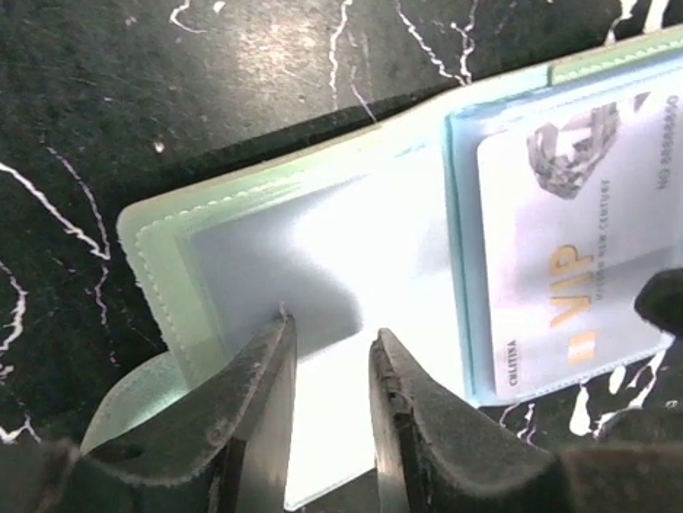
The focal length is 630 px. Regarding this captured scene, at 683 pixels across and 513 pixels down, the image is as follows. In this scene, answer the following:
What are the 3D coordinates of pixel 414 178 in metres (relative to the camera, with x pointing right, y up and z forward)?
(0.017, 0.018, 0.149)

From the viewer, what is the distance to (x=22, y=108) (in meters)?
0.113

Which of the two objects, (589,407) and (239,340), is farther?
(589,407)

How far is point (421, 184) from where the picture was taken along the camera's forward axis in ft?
0.493

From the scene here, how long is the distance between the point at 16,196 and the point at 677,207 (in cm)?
16.3

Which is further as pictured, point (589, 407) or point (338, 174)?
point (589, 407)

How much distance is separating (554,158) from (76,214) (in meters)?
0.109

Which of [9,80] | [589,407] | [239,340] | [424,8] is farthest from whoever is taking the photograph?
[589,407]

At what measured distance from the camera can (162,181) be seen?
12.9 cm

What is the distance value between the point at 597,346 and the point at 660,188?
5.0 cm

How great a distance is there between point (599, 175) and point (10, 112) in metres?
0.132

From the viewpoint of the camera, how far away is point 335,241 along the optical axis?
5.90 inches

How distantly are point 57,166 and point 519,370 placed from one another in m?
0.134

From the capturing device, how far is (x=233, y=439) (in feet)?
0.265

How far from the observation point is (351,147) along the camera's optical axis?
5.49 inches

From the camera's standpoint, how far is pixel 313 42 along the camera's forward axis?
5.00 inches

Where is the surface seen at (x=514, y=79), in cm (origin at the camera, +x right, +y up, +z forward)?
(4.0, 4.1, 14.6)

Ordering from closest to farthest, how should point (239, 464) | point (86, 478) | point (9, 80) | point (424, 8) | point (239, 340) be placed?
1. point (86, 478)
2. point (239, 464)
3. point (9, 80)
4. point (424, 8)
5. point (239, 340)

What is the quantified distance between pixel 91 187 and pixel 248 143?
3.3cm

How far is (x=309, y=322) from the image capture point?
0.160 metres

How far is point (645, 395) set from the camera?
24.0cm

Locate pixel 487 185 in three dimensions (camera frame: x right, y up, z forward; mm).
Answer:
(35, 17, 150)

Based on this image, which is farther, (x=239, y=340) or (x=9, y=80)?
(x=239, y=340)
